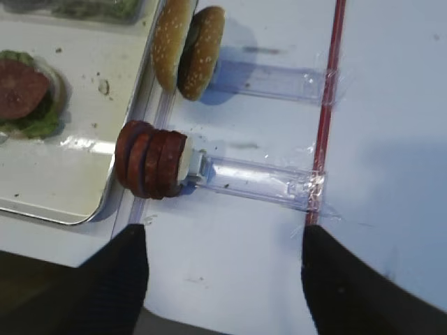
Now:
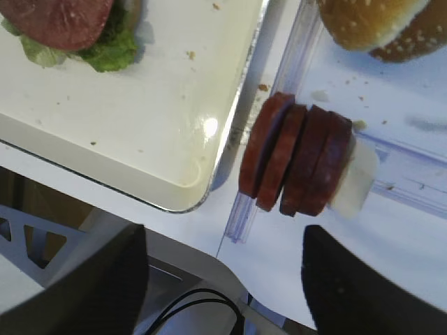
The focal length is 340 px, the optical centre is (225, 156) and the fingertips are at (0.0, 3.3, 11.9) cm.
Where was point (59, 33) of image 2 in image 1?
[8, 109]
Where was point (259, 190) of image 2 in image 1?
[128, 171]
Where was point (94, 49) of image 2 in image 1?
[28, 123]
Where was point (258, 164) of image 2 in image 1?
[125, 154]
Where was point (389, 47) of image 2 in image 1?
[187, 85]
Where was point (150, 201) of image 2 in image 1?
[54, 219]
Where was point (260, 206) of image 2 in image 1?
[131, 185]
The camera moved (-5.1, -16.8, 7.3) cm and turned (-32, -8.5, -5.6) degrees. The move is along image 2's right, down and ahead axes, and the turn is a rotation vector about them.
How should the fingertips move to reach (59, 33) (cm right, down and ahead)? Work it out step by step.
Match in image 1: (8, 109)
Lens distortion: small
Corrected for the turn = (8, 109) rotated by (32, 8.5, 5.6) degrees = (40, -137)
Shift in y = -137 - 33 = -170 px
Pixels from centre = -137 - 156 = -293 px
Depth = (focal length × move down - pixels from centre × move ahead) / shift = (340 × (-16.8) - (-293) × 7.3) / (-170) = (-5712 - (-2138.9)) / (-170) = -3573.1 / (-170) = 21.0 cm
Right of the camera = (x - centre x) × depth / focal length = (59 - 225) × 21.0 / 340 = -10.3 cm
Down from the camera = (y - centre y) × depth / focal length = (33 - 156) × 21.0 / 340 = -7.6 cm
From the fingertips = (right, down, depth) - fingertips = (-10.3, -7.6, 21.0) - (0.0, 3.3, 11.9) = (-10.3, -10.9, 9.1) cm
Would closing now pinch that exact spot? no
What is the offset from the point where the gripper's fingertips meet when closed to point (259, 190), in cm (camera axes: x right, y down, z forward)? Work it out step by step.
Match in image 1: (128, 171)
Lens distortion: small
Corrected for the turn = (128, 171) rotated by (32, 8.5, 5.6) degrees = (181, -42)
Shift in y = -42 - 190 = -232 px
Pixels from centre = -42 - 156 = -198 px
Depth = (focal length × move down - pixels from centre × move ahead) / shift = (340 × (-16.8) - (-198) × 7.3) / (-232) = (-5712 - (-1445.4)) / (-232) = -4266.6 / (-232) = 18.4 cm
Right of the camera = (x - centre x) × depth / focal length = (259 - 225) × 18.4 / 340 = 1.8 cm
Down from the camera = (y - centre y) × depth / focal length = (190 - 156) × 18.4 / 340 = 1.8 cm
From the fingertips = (right, down, depth) - fingertips = (1.8, 1.8, 18.4) - (0.0, 3.3, 11.9) = (1.8, -1.5, 6.5) cm
Would closing now pinch that exact spot? no
